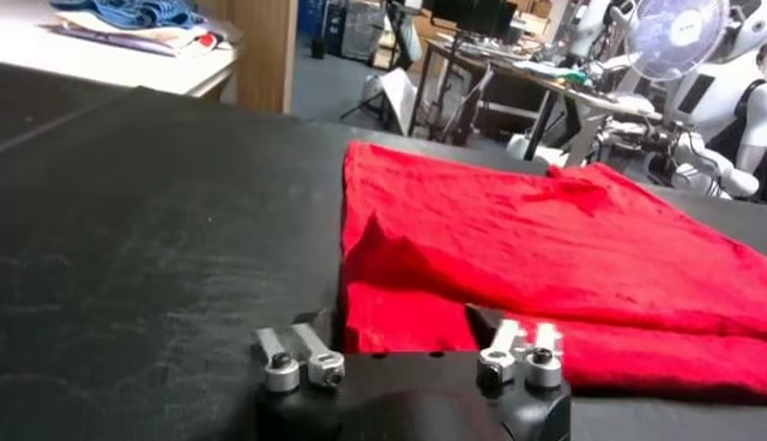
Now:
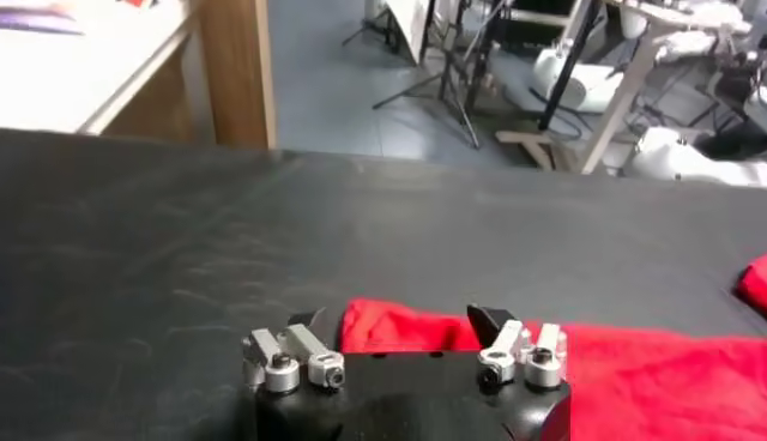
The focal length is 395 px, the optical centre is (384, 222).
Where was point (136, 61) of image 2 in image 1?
[205, 76]
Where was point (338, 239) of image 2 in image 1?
[338, 154]
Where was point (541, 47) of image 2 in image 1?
[514, 133]
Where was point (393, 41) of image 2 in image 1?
[385, 118]
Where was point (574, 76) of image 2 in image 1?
[539, 154]
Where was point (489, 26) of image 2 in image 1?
[466, 105]
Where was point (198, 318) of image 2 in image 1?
[263, 165]
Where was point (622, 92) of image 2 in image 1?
[570, 163]
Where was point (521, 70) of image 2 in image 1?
[497, 149]
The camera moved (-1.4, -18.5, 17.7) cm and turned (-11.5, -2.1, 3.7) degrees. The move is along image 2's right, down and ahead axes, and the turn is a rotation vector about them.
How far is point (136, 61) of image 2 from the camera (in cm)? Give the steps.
Same point in image 1: (205, 76)
Lens distortion: small
With the camera's turn undone = (205, 76) rotated by (11.5, 2.1, -3.7) degrees = (193, -6)
Parallax in y = -6 - 61 = -67 px
Pixels from centre = -6 - 222 = -228 px
Depth = (focal length · move down - pixels from centre · move ahead) / parallax = (395 · (-18.5) - (-228) · 17.7) / (-67) = (-7307.5 - (-4035.6)) / (-67) = -3271.9 / (-67) = 48.8 cm
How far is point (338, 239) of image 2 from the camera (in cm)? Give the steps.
Same point in image 1: (338, 154)
Lens distortion: small
With the camera's turn undone = (338, 154) rotated by (11.5, 2.1, -3.7) degrees = (343, 72)
Parallax in y = 72 - 239 = -167 px
Pixels from centre = 72 - 222 = -150 px
Depth = (focal length · move down - pixels from centre · move ahead) / parallax = (395 · (-18.5) - (-150) · 17.7) / (-167) = (-7307.5 - (-2655)) / (-167) = -4652.5 / (-167) = 27.9 cm
